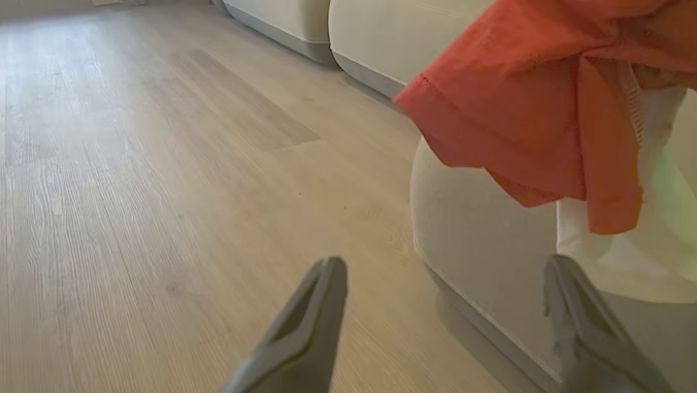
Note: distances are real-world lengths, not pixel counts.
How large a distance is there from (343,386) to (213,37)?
216.4 centimetres

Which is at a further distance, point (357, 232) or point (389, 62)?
point (389, 62)

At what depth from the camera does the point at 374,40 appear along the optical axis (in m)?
1.53

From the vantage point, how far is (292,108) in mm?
1649

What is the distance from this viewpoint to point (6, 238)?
3.739 ft

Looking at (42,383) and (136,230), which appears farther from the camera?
(136,230)

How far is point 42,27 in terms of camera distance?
9.671 ft

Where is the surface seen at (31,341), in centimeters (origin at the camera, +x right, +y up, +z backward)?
(-47.6, -22.4, -86.9)

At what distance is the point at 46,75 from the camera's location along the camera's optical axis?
2.13 metres

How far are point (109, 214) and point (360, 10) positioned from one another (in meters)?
0.88

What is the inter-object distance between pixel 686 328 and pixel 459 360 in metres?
0.40

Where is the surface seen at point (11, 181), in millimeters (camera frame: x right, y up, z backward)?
(-785, 35, -1371)

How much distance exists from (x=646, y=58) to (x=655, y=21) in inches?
0.52

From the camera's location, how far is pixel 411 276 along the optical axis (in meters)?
0.89

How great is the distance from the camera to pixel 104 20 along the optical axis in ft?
9.85

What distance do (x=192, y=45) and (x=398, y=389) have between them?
2081 mm

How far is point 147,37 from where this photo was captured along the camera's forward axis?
2617 mm

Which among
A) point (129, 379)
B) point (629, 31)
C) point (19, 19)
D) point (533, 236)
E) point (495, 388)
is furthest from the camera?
point (19, 19)

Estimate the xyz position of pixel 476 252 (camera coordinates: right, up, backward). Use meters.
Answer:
(0.153, -0.068, -0.593)

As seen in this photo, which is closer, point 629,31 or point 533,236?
point 629,31

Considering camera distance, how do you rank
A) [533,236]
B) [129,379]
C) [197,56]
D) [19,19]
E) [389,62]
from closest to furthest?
[533,236], [129,379], [389,62], [197,56], [19,19]

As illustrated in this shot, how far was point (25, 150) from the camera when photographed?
5.031 ft

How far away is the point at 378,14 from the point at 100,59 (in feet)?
4.49
